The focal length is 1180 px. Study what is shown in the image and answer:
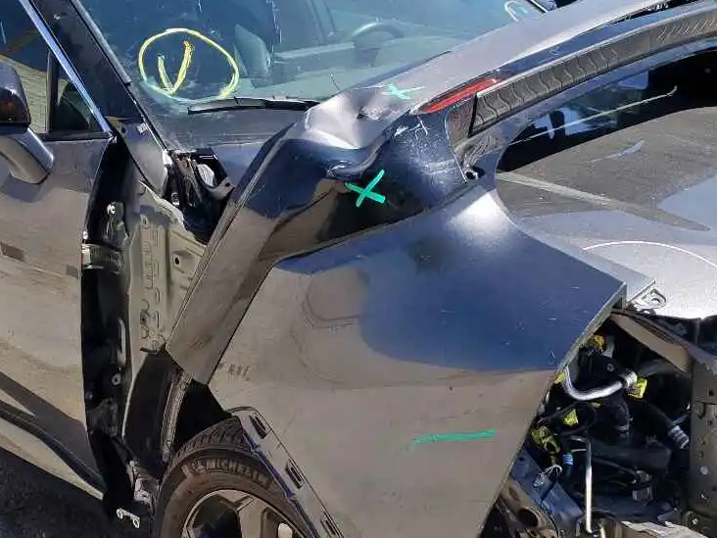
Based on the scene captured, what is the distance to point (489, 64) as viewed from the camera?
2.51 meters

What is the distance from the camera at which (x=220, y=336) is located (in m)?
2.48

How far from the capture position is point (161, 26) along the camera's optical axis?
122 inches

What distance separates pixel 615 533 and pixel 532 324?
19.0 inches

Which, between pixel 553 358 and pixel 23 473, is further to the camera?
pixel 23 473

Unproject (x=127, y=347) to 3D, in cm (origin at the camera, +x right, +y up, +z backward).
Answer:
(-56, -19, -287)

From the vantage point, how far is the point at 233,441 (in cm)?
255

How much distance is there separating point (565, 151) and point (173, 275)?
3.26ft

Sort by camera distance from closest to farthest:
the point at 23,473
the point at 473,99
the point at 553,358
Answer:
the point at 553,358, the point at 473,99, the point at 23,473

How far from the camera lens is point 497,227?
2199 millimetres

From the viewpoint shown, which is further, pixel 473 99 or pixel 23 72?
pixel 23 72

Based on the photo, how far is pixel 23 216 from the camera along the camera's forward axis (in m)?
2.96

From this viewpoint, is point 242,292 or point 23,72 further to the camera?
point 23,72

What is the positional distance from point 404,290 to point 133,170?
87cm

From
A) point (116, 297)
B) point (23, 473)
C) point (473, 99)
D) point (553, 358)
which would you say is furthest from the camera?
point (23, 473)

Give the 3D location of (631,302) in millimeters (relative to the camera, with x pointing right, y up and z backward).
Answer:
(481, -59, -2092)

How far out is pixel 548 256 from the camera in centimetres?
213

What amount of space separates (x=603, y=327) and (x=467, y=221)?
394 mm

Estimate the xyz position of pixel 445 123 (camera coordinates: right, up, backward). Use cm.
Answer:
(17, 28, -234)

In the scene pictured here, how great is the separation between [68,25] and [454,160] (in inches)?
47.4

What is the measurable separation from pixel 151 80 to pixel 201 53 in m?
0.20

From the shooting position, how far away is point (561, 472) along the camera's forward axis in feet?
7.64

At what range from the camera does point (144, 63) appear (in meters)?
2.97
